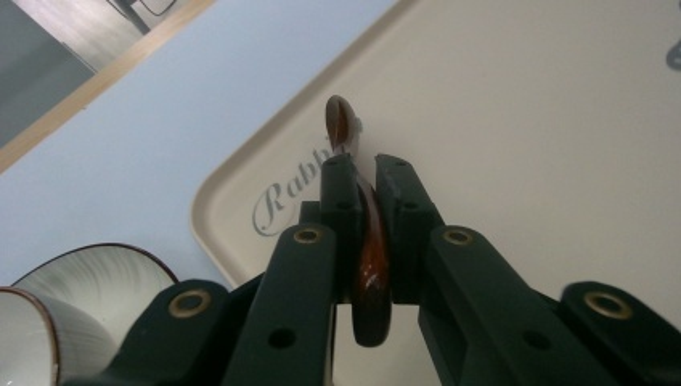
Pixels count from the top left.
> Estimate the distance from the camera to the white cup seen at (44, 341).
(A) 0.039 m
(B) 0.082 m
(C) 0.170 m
C
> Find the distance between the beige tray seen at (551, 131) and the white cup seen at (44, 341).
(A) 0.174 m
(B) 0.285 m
B
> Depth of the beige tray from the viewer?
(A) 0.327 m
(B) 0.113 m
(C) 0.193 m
C
